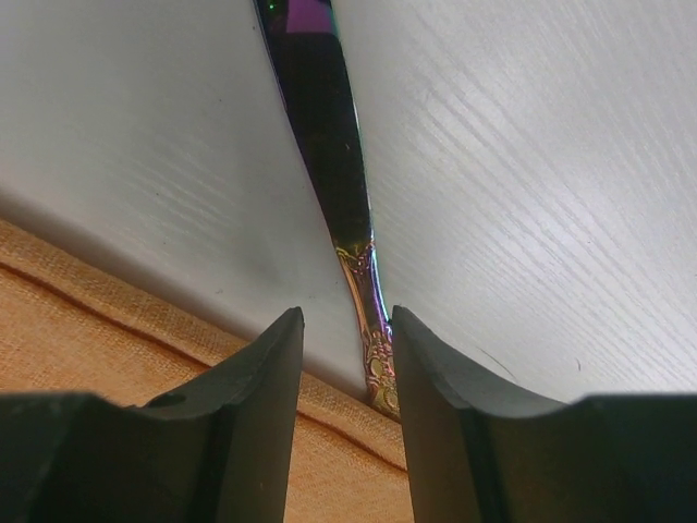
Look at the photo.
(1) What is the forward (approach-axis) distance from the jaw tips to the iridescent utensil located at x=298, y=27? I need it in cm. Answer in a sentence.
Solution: The fingertips would draw even with the iridescent utensil located at x=298, y=27 after a forward move of 3 cm.
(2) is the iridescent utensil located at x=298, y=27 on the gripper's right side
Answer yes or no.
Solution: no
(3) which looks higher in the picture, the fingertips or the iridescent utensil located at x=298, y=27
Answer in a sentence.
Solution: The iridescent utensil located at x=298, y=27 is higher in the picture.
